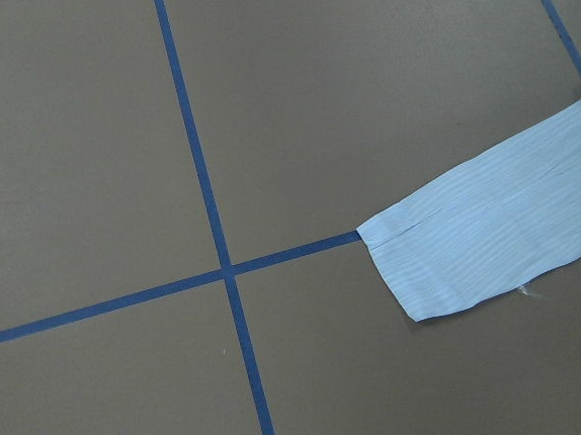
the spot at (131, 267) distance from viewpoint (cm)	43.8
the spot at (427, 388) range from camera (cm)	41.0
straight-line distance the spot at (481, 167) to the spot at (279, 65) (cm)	22.7
